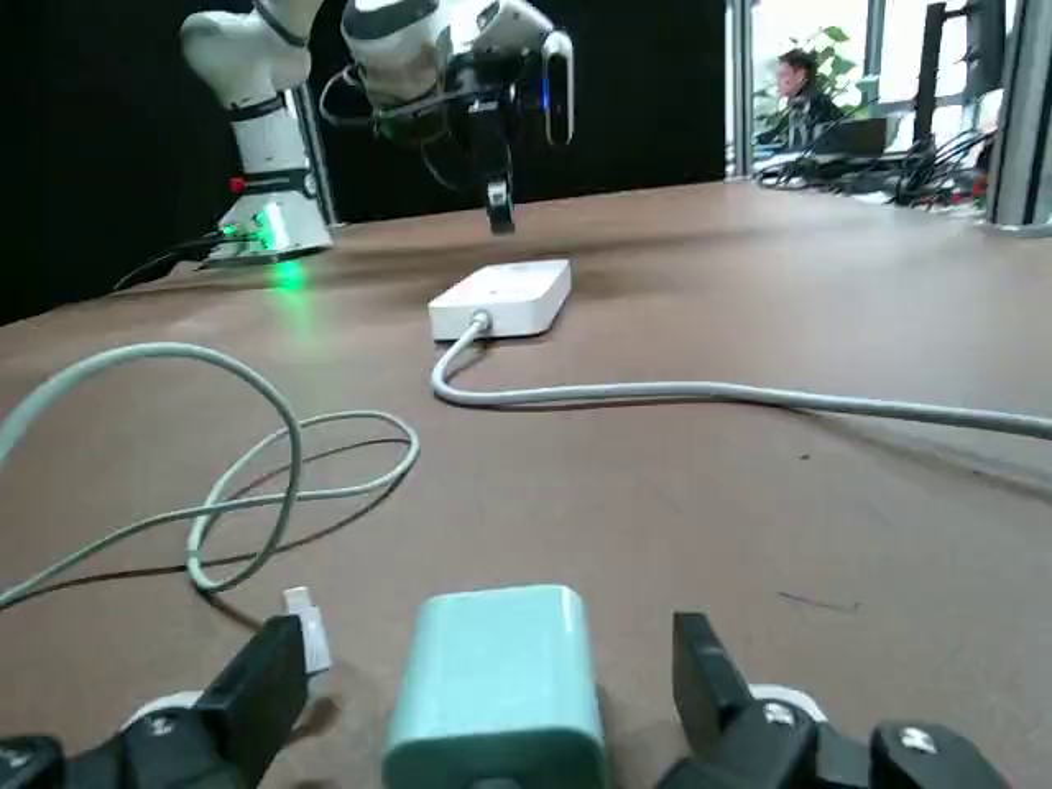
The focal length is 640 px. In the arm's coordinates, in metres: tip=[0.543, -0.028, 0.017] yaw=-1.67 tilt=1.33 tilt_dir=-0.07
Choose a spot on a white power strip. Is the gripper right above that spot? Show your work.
White power strip: pixel (520, 295)
Spot straight below the gripper: (493, 620)
Offset right in the picture ≈ 0.004 m
Offset up in the picture ≈ 0.334 m
Picture right, in the arm's axes = (cos(yaw), sin(yaw)) = (cos(-1.67), sin(-1.67)) = (-0.099, -0.995)
Picture up, in the arm's axes = (-sin(yaw), cos(yaw)) = (0.995, -0.099)
Move = offset right · picture right + offset up · picture up = 0.004 · (-0.099, -0.995) + 0.334 · (0.995, -0.099) = (0.332, -0.037) m
New position = tip + move = (0.543, -0.028) + (0.332, -0.037) = (0.875, -0.065) m
Distance to move = √(0.332² + (-0.037)²) = 0.334 m
Lined up (within 0.02 m)? 0.334 ≥ 0.02, so no
